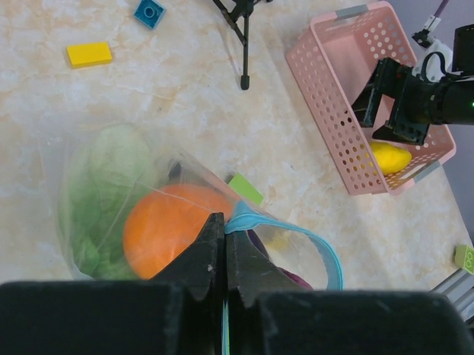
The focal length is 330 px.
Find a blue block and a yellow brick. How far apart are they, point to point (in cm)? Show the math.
Blue block: pixel (148, 19), depth: about 45.3 cm
Yellow brick: pixel (92, 53), depth: about 41.3 cm
Offset across the image: about 8.8 cm
Depth offset = 45.3 - 41.3 = 4.0 cm
Straight-line distance = sqrt(offset across the image^2 + depth offset^2) = sqrt(8.8^2 + 4.0^2) = 9.7 cm
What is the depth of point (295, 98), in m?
0.553
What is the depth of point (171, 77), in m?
0.466
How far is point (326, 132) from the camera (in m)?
0.548
